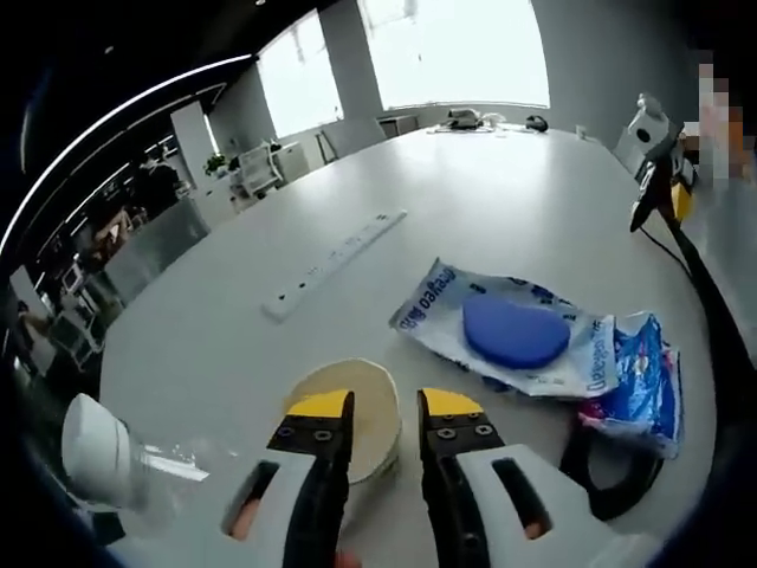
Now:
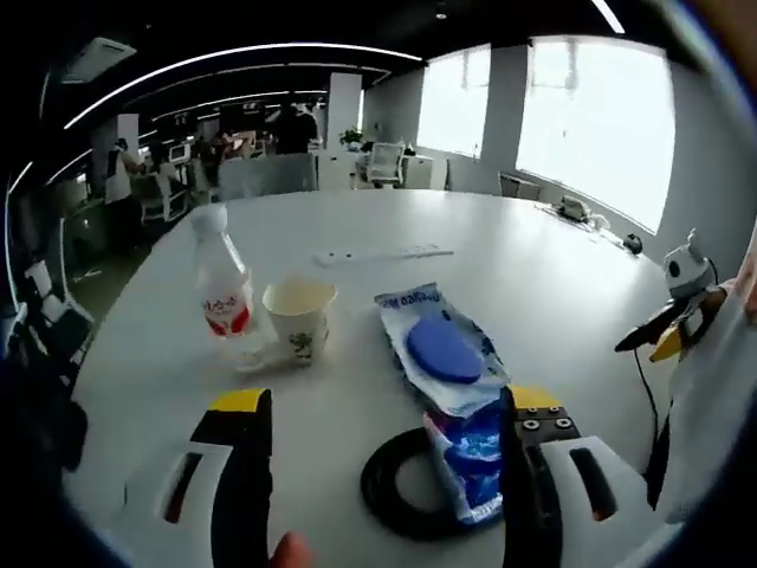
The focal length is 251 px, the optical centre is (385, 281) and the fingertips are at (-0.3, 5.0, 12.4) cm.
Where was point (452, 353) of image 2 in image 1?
[527, 325]
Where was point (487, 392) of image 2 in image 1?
[586, 342]
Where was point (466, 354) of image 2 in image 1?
[538, 316]
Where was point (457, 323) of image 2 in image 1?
[496, 290]
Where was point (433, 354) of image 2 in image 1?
[512, 342]
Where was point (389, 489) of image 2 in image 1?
[597, 493]
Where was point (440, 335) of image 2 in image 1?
[497, 314]
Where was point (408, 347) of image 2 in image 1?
[482, 355]
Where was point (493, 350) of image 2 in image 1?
[551, 294]
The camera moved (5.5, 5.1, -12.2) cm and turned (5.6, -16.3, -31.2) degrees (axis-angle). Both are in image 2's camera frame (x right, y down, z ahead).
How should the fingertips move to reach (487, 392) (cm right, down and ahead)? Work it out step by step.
In image 1: (586, 342)
Lens distortion: too large to triangulate
Estimated depth ≈ 23.1 cm
Right of the camera ≈ 10.8 cm
Down from the camera ≈ 11.7 cm
From the fingertips = (right, down, depth) - fingertips = (10.8, 11.7, 23.1) - (-0.3, 5.0, 12.4) = (11.1, 6.7, 10.7) cm
Would the fingertips close on that exact spot? no
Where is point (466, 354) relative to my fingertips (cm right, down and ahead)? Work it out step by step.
In image 1: (538, 316)
Lens distortion: too large to triangulate
Estimated depth ≈ 27.4 cm
Right of the camera ≈ 9.5 cm
Down from the camera ≈ 8.5 cm
From the fingertips = (right, down, depth) - fingertips = (9.5, 8.5, 27.4) - (-0.3, 5.0, 12.4) = (9.8, 3.5, 15.0) cm
Would the fingertips close on that exact spot? no
